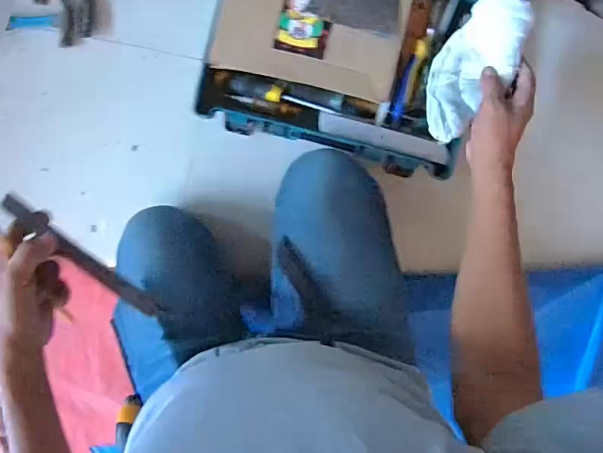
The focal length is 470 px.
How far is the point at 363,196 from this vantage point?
0.662 metres

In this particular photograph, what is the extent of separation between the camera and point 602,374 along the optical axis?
85.7 cm

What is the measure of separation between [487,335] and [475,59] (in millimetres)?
335

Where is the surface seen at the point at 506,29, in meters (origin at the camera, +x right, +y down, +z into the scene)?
(0.252, -0.240, 0.504)

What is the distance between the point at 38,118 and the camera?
751mm

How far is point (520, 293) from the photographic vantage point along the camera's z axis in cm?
43.5

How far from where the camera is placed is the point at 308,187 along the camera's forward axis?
0.669m

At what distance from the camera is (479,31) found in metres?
0.524

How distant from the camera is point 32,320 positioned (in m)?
0.401

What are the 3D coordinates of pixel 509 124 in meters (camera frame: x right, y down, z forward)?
(0.234, -0.113, 0.486)

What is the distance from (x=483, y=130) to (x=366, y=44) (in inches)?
9.59

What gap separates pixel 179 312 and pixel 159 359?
0.068 metres

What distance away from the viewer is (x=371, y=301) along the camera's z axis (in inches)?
22.14

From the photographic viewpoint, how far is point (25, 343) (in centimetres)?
39.3

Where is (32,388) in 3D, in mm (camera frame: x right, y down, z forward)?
(-268, 164, 394)

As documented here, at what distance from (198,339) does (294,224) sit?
20.0 cm
